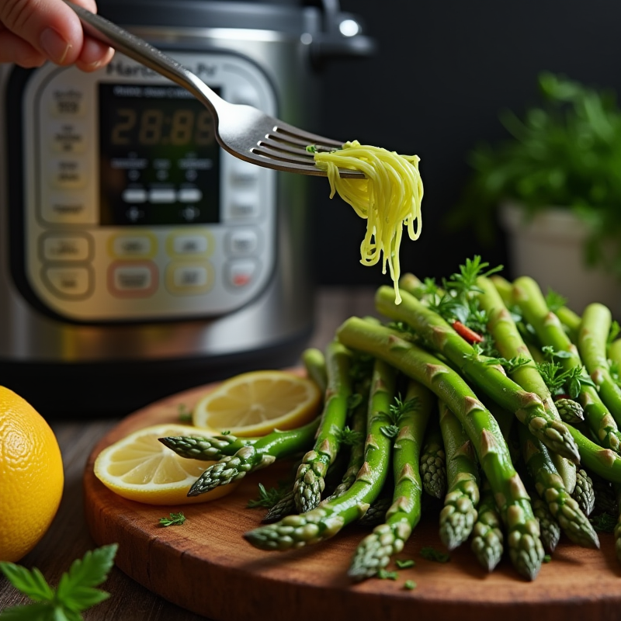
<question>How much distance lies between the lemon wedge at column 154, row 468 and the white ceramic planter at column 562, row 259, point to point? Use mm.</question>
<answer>426 millimetres</answer>
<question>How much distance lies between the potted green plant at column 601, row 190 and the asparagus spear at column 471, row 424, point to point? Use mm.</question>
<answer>381 millimetres</answer>
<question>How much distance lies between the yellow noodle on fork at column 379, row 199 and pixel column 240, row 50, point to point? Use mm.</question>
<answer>177 millimetres</answer>
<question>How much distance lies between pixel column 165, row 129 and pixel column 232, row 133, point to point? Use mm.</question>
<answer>125 millimetres</answer>
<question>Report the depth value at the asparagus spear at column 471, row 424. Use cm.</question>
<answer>70.0 centimetres</answer>
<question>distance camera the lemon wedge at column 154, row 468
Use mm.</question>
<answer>724 millimetres</answer>
